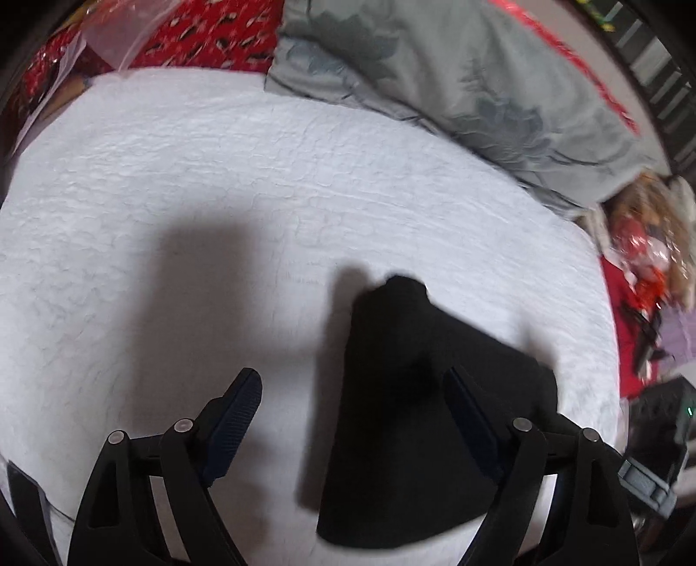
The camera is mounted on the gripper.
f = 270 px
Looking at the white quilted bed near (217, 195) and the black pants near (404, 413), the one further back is the white quilted bed.
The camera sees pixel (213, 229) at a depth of 14 cm.
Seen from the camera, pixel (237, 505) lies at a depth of 9 cm.
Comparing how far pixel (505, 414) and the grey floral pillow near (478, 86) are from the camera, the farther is the grey floral pillow near (478, 86).
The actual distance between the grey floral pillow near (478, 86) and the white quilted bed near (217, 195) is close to 32 cm.
